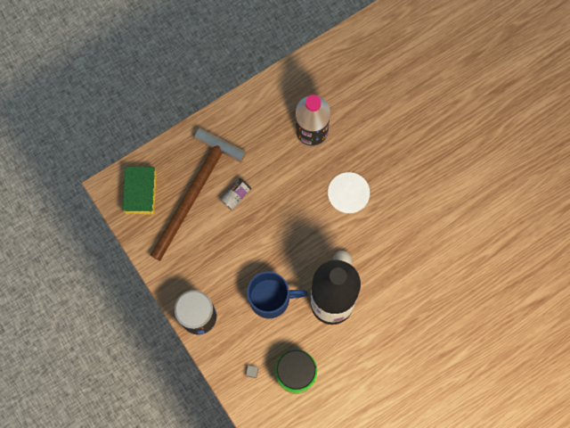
Prompt: i need the depth for the hammer seen at 196,185
No need to be exact. Tell me briefly.
Response: Close to 2.1 metres.

Prompt: Distance of the bottle seen at 312,121 from the lens? No need to be exact. Tell me briefly.
Response: Maybe 2.0 metres.

Prompt: Estimate the real-world distance between the bottle seen at 312,121 and the mug seen at 271,294. No need to be exact. Tell me briefly.
Response: Straight line: 0.4 metres.

Prompt: Estimate the camera's range to the mug seen at 271,294. No need to be exact. Tell me briefly.
Response: Somewhere near 2.1 metres.

